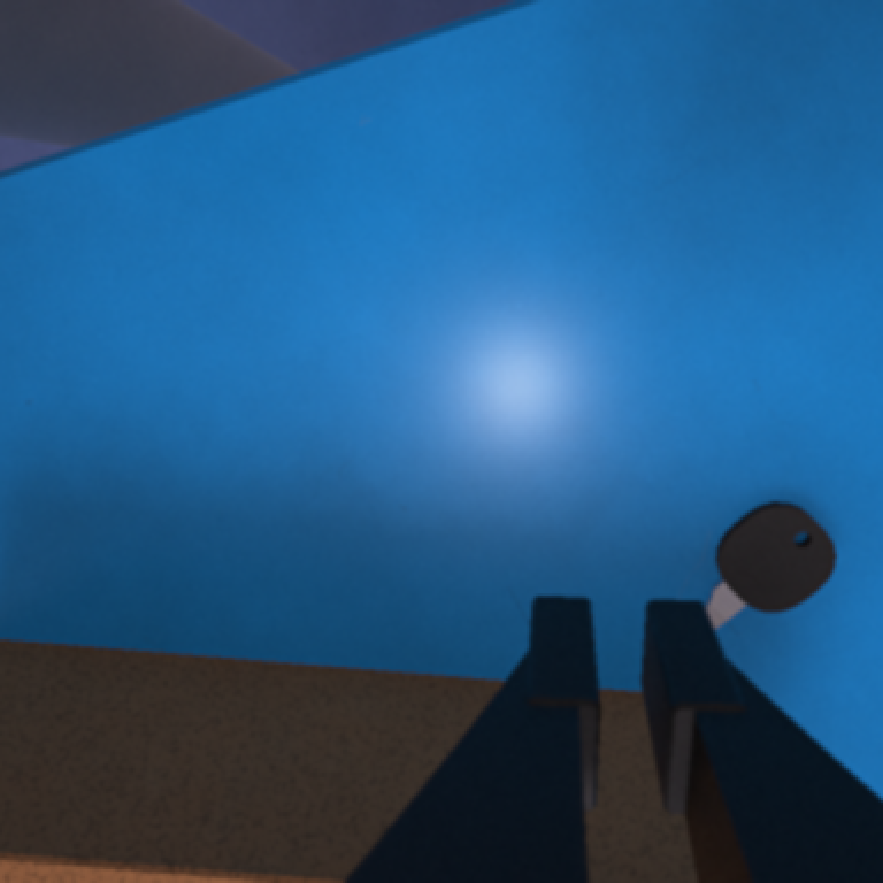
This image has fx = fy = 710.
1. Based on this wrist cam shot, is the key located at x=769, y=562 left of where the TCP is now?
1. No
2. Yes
1
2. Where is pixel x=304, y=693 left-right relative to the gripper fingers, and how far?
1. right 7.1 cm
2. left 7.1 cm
2
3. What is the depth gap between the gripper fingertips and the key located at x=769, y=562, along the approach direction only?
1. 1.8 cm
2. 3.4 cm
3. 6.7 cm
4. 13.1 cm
3
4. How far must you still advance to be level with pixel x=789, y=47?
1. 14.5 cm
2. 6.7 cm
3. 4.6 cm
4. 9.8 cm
2
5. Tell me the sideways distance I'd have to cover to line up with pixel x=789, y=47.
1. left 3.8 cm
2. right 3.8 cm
2
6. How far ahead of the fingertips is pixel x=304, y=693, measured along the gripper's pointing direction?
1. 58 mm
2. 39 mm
1
